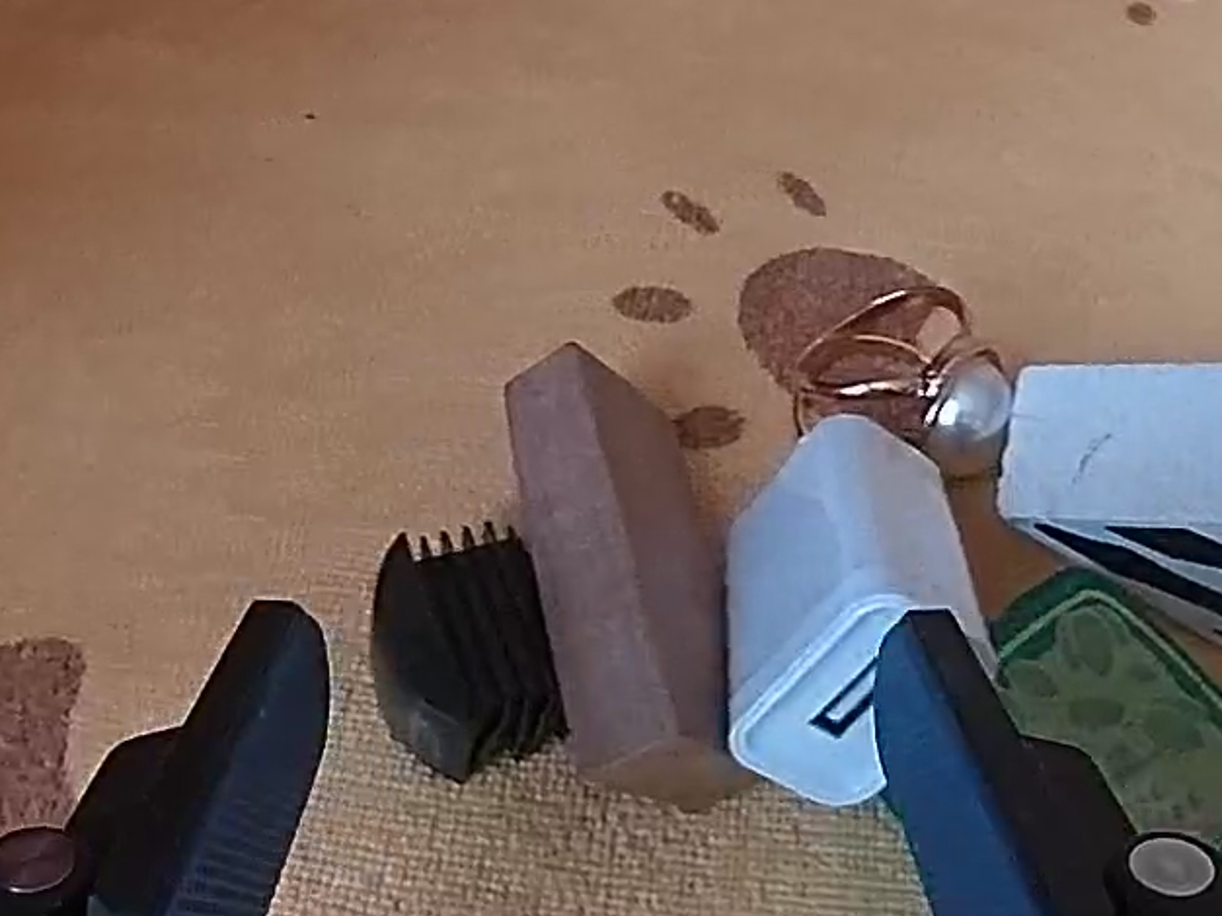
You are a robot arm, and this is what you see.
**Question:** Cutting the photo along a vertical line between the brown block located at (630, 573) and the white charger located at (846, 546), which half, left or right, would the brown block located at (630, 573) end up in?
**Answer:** Left.

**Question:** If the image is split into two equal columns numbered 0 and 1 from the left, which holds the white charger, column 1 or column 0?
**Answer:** Column 1.

